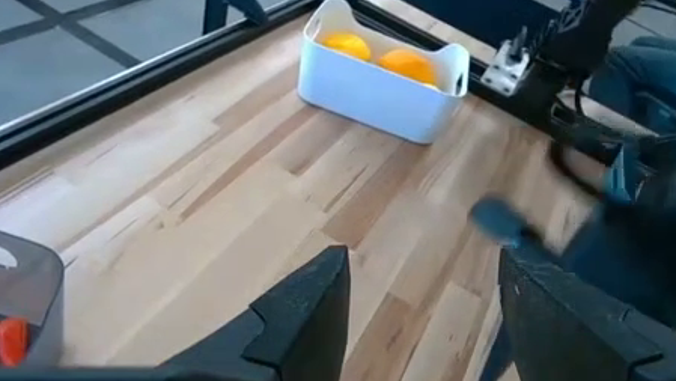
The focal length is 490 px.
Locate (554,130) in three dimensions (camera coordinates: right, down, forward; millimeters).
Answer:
(316, -88, 682)

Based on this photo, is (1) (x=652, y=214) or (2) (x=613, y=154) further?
(2) (x=613, y=154)

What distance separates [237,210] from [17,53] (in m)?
1.777

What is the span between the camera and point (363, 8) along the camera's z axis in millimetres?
789

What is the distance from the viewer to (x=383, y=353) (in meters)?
0.386

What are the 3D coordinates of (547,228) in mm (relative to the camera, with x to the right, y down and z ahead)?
(241, 44, 542)

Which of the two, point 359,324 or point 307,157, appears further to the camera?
point 307,157

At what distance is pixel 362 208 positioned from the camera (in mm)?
491

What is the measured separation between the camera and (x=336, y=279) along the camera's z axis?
0.087 m

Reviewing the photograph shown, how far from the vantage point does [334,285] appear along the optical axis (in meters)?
0.086

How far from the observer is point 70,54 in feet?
6.163

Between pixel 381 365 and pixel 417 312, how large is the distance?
6.3 cm

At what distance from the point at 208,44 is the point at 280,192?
0.237m

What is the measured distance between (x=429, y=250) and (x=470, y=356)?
0.362 ft

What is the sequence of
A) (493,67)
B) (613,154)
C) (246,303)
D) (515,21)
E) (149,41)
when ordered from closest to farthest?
(246,303)
(613,154)
(493,67)
(515,21)
(149,41)

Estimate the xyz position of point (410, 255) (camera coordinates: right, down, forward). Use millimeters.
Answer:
(70, 62, 464)

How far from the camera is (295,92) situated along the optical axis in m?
0.599

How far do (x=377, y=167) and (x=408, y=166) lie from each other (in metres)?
0.041

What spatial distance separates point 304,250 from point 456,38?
1.820 ft

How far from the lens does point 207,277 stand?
0.397 m

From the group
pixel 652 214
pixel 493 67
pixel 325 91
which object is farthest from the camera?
pixel 493 67

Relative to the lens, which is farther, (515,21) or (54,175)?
(515,21)

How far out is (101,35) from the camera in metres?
2.006
